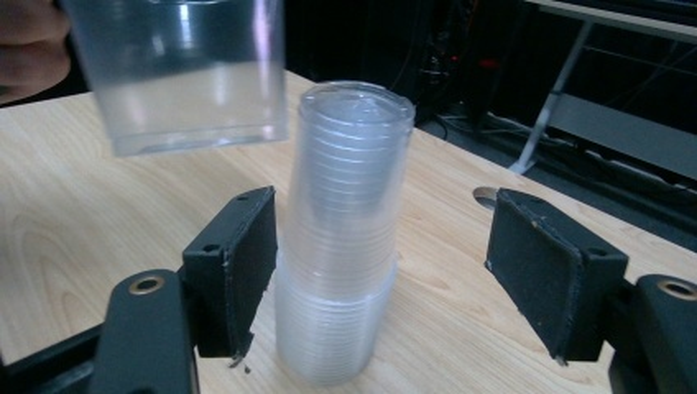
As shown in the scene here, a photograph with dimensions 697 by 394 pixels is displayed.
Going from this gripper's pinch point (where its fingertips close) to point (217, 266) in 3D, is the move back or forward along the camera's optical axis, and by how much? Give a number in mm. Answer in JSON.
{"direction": "back", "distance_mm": 44}

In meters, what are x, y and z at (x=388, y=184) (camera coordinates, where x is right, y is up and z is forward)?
(0.017, 0.005, 0.153)

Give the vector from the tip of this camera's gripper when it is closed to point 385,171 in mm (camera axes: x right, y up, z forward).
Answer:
(7, 17, 35)

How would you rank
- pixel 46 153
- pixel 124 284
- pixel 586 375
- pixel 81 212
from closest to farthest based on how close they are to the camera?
pixel 124 284 < pixel 586 375 < pixel 81 212 < pixel 46 153

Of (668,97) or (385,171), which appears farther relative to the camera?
(668,97)

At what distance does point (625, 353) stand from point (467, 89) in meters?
2.27

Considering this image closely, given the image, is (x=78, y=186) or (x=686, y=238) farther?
(x=686, y=238)

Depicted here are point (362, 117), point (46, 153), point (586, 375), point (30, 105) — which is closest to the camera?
point (362, 117)

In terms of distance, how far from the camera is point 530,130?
2.01 meters

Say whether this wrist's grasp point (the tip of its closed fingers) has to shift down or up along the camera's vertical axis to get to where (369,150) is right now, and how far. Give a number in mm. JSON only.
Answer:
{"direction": "up", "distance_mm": 25}

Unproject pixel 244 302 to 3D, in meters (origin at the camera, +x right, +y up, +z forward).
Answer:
(-0.023, -0.023, 0.078)

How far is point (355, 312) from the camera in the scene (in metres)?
0.19

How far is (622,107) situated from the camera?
5.084 ft

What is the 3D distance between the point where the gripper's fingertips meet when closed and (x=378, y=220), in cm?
5.0

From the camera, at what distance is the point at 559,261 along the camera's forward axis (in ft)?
0.24

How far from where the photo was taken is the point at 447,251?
13.71 inches

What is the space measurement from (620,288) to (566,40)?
2073 millimetres

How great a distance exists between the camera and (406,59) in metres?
1.68

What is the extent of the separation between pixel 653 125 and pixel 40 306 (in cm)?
179.0

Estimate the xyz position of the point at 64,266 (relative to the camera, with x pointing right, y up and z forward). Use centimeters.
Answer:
(-22.7, -5.6, 28.4)

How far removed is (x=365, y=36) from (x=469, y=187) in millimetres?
1461

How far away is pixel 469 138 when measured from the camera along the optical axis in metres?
1.96

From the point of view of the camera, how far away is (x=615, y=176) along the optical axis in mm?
1784

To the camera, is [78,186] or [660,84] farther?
[660,84]

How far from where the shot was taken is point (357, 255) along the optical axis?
167 millimetres

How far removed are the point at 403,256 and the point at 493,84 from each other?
1.54 meters

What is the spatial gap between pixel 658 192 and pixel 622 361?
2187 mm
